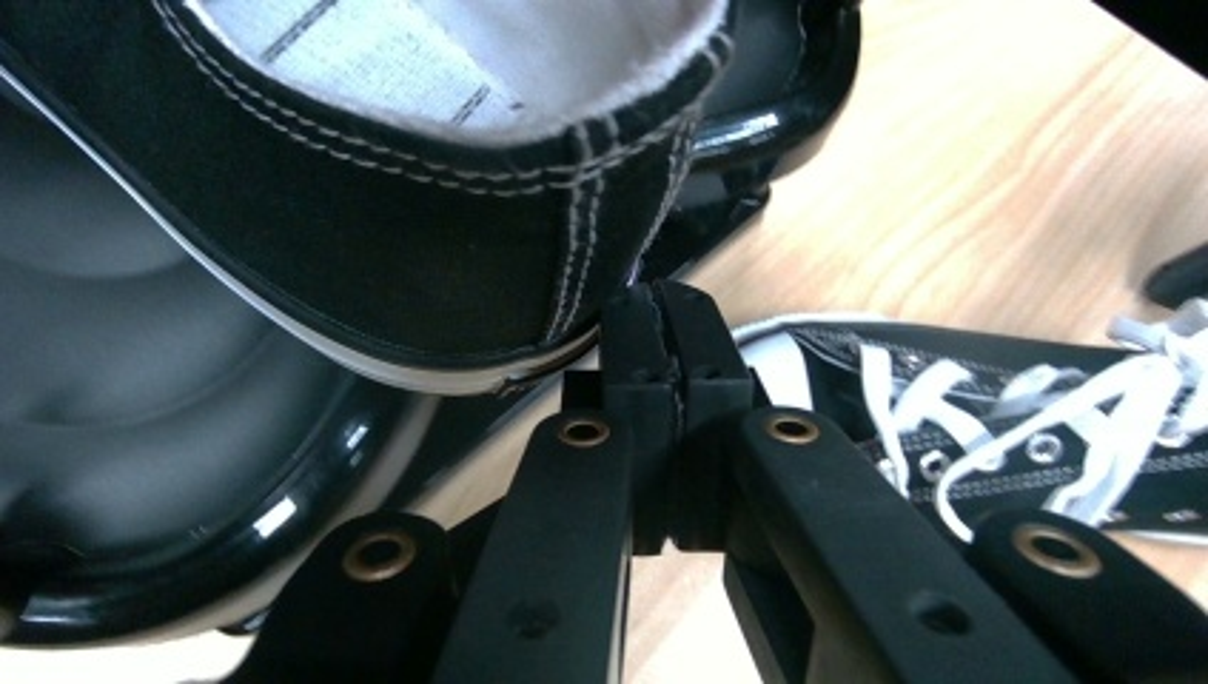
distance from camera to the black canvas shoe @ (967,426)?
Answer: 192 millimetres.
